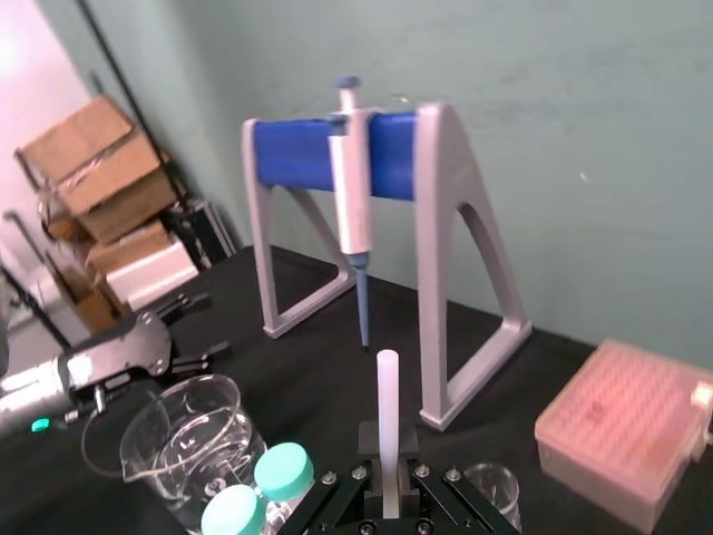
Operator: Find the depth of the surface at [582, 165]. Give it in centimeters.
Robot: 63.6cm.
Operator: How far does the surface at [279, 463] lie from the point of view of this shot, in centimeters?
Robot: 26.9cm.
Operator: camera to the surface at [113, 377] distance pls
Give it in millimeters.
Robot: 421mm.
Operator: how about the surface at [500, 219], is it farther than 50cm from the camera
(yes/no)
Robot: Yes.
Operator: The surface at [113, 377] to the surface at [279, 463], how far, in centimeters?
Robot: 24.3cm.
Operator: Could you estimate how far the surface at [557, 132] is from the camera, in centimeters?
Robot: 63.5cm.
